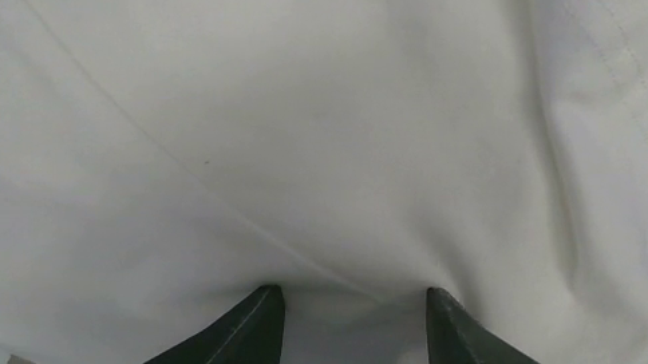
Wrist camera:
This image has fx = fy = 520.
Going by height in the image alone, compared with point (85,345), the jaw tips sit higher.
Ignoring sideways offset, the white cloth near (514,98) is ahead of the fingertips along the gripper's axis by 4.7 centimetres.
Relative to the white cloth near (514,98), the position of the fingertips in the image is lower.
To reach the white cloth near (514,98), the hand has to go right.
